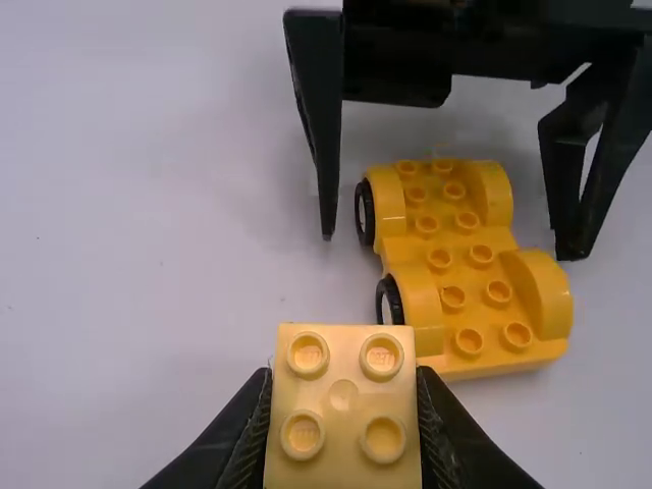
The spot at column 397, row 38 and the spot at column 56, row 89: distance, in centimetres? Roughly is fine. about 21 cm
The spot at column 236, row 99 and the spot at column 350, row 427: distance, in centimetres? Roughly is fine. about 21 cm
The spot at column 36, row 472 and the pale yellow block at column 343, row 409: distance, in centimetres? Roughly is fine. about 10 cm
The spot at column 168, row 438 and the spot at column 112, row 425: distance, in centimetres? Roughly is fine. about 2 cm
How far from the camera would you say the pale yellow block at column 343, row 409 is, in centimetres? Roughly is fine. about 9 cm
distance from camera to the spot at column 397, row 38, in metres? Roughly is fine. about 0.16 m
